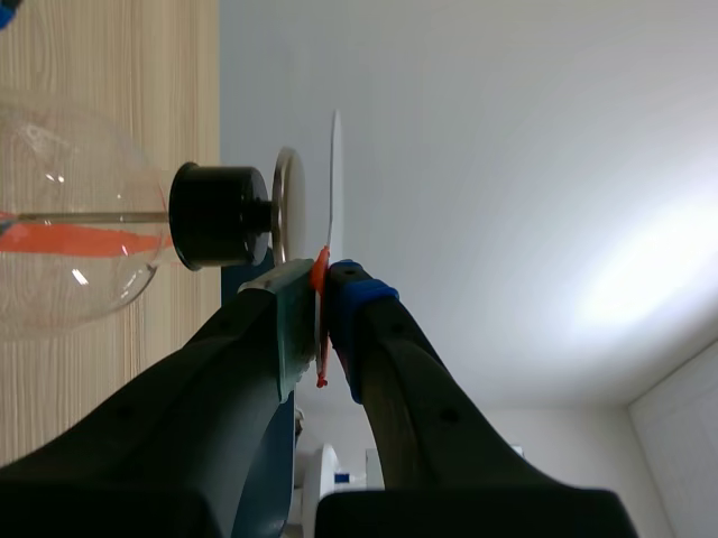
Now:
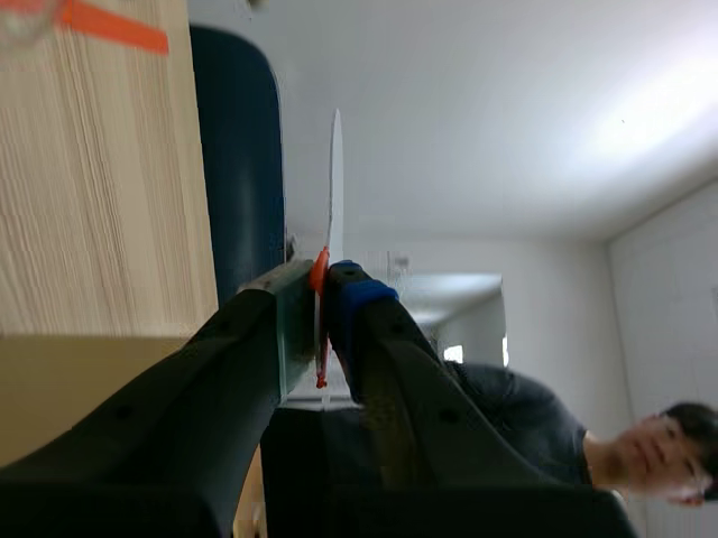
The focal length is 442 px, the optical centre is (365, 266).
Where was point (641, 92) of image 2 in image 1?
[622, 262]
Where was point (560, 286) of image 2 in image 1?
[588, 457]
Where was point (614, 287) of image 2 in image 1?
[647, 456]
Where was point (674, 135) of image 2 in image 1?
[665, 297]
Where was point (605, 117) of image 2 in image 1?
[595, 284]
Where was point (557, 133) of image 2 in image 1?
[553, 301]
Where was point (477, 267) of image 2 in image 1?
hidden
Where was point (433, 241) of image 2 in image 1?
hidden
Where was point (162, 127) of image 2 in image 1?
[193, 323]
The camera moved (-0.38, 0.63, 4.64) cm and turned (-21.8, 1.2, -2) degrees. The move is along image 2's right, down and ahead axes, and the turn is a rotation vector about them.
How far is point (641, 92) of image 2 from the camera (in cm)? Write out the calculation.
Match in image 1: (622, 262)
Lens distortion: small
With the camera's turn undone = (622, 262) rotated by (21.8, -1.2, 2) degrees = (632, 96)
Parallax in x = 632 − 641 = -9 px, too small to triangulate
Estimated depth ≈ 145.0 cm
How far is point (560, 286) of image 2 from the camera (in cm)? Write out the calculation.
Match in image 1: (588, 457)
Lens distortion: small
With the camera's turn undone = (588, 457) rotated by (21.8, -1.2, 2) degrees = (555, 284)
Parallax in x = 555 − 560 = -5 px, too small to triangulate
Estimated depth ≈ 265.9 cm
